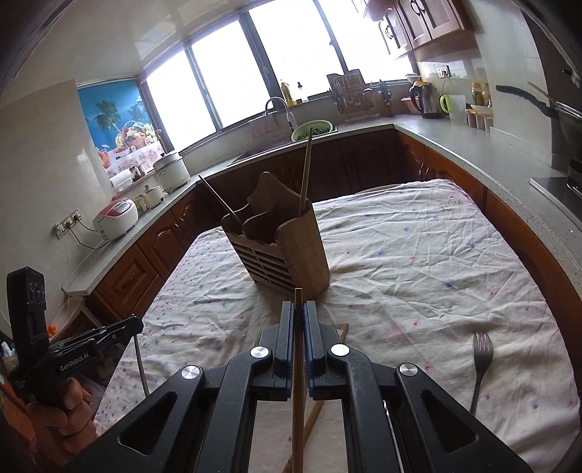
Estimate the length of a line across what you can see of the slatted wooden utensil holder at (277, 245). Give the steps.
Physical size ≈ 19.0 cm
Edge pixels: (244, 207), (329, 282)
Size in the image = √((329 − 244)² + (282 − 207)²) = 113 px
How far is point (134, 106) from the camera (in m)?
1.51
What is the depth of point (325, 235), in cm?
46.3
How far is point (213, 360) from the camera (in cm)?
29.4
